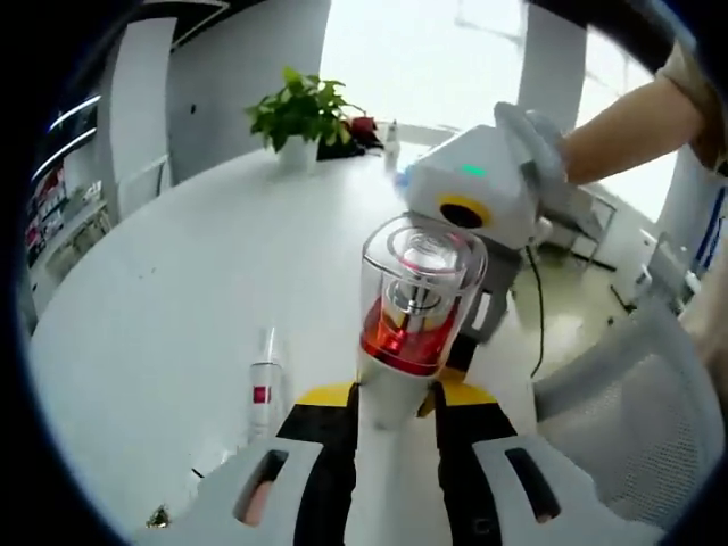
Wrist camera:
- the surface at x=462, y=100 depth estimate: 150.7 cm
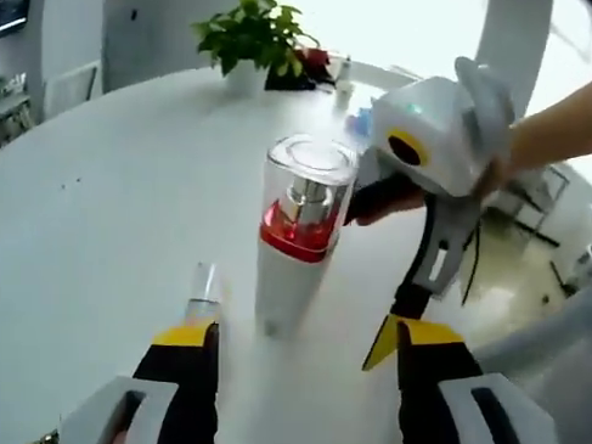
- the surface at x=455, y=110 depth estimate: 10.2 cm
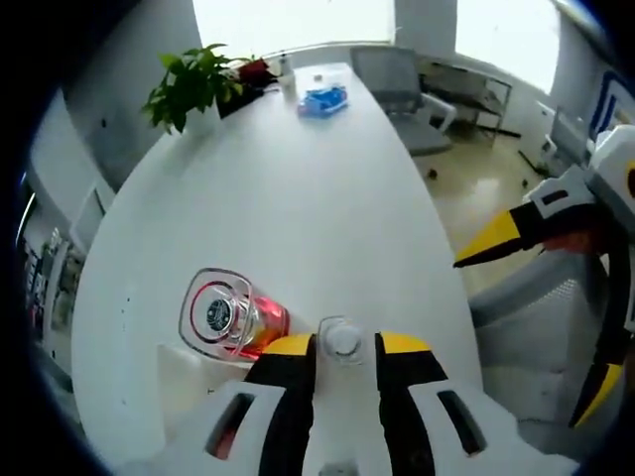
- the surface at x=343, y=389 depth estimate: 18.3 cm
